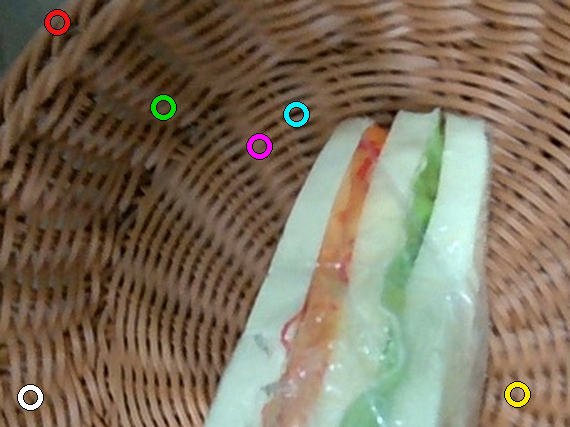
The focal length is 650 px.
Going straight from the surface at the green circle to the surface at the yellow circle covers 15.2 centimeters.
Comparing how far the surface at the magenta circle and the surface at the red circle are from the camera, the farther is the surface at the magenta circle.
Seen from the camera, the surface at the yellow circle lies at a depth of 20.8 centimeters.
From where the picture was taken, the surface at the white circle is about 22.5 centimeters away.
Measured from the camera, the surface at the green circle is 22.3 centimeters away.
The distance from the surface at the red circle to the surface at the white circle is 12.5 centimeters.
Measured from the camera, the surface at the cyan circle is 22.4 centimeters away.
